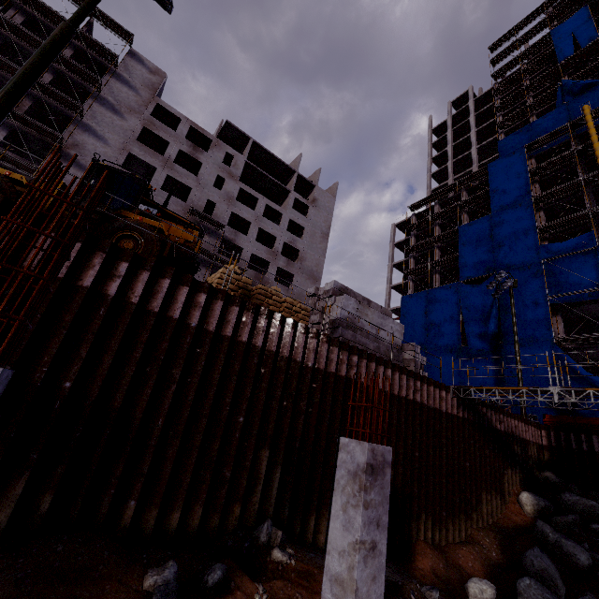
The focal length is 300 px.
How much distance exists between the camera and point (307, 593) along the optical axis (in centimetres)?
557

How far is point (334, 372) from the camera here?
34.0ft

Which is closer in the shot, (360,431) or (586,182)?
(360,431)

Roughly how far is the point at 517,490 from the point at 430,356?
19417 millimetres

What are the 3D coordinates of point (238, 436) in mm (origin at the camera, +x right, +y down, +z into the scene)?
(-1617, 3616, 7898)

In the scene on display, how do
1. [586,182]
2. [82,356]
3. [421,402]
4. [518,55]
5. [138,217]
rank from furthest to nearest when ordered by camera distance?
1. [518,55]
2. [586,182]
3. [421,402]
4. [138,217]
5. [82,356]

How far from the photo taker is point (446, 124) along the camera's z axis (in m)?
58.3

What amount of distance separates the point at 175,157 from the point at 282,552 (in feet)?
135

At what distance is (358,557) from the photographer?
4.07 metres

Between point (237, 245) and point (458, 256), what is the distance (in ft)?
91.1

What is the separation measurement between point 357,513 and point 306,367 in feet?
18.3

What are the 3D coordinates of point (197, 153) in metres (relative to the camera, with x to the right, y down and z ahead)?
(-12.38, -17.58, 36.19)

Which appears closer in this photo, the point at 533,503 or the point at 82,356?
the point at 82,356

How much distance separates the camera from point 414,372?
43.6 ft

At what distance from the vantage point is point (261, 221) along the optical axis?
131 feet

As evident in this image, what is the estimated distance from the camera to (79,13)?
856 cm

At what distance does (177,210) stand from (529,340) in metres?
37.7

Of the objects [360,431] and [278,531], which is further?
[278,531]

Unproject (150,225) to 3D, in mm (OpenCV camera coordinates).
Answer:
(-5125, -2554, 10281)

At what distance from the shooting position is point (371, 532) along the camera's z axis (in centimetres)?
428

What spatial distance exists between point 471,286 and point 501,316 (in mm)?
4858

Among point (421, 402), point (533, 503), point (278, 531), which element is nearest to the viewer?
point (278, 531)

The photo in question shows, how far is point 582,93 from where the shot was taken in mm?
36438
